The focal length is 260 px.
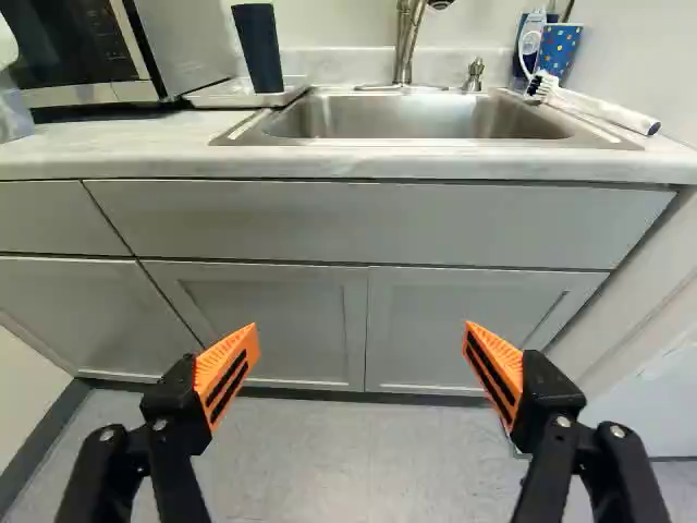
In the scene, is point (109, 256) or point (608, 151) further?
point (109, 256)

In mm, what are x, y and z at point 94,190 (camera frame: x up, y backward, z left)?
(129, -409, 423)

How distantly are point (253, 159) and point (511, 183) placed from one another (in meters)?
0.365

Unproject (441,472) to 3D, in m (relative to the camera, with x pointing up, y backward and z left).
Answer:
(-0.563, -0.718, -0.234)

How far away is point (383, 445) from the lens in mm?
765

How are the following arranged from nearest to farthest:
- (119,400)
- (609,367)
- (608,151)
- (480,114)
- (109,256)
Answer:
(608,151), (609,367), (109,256), (480,114), (119,400)

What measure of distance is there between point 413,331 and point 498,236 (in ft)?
0.977

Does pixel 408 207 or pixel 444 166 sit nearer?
pixel 444 166

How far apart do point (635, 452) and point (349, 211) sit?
37.9 cm

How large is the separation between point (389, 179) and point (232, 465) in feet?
2.819

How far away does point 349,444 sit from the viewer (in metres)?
0.766

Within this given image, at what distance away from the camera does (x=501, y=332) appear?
0.602 m

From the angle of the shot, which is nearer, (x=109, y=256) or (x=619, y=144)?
(x=619, y=144)

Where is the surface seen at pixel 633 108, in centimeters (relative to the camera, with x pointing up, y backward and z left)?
(28.4, -43.5, -48.3)

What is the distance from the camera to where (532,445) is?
0.367ft

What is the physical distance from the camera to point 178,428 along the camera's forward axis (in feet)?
0.340

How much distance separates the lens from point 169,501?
0.079 meters

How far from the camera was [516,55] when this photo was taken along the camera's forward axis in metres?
0.681

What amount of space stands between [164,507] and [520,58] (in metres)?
0.984

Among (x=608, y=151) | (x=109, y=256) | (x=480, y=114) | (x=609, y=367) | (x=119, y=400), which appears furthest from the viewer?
(x=119, y=400)

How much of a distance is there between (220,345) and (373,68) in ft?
2.818

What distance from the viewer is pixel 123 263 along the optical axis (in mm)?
523

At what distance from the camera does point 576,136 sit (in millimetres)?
393
